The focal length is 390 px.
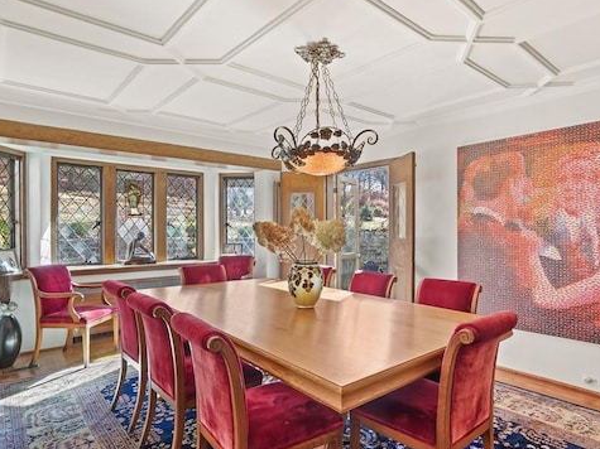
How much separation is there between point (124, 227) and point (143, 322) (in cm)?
332

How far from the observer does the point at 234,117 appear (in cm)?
406

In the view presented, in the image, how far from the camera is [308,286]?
2.48m

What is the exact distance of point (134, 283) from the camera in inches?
205

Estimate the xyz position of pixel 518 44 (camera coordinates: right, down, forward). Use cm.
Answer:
(132, -108, 225)

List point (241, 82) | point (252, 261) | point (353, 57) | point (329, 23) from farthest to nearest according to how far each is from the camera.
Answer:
1. point (252, 261)
2. point (241, 82)
3. point (353, 57)
4. point (329, 23)

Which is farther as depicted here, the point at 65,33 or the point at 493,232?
the point at 493,232

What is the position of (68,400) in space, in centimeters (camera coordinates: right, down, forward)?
(-172, 132, 310)

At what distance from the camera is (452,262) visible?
3.83 m

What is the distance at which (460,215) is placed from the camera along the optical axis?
3710 millimetres

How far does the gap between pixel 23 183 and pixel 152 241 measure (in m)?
1.62

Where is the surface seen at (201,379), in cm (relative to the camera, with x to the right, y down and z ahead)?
(-42, 66, 174)

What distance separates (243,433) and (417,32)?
7.02 feet

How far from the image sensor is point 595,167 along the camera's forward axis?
2.80 m

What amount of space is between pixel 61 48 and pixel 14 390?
8.70ft

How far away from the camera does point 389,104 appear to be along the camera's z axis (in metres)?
3.49

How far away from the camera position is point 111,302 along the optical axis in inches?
183

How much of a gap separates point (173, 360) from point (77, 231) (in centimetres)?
368

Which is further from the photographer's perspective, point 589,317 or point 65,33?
point 589,317

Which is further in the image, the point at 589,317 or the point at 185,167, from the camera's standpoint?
the point at 185,167

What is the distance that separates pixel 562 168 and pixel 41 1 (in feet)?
11.6

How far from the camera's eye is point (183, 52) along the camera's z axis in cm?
249

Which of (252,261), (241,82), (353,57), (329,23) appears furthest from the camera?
(252,261)
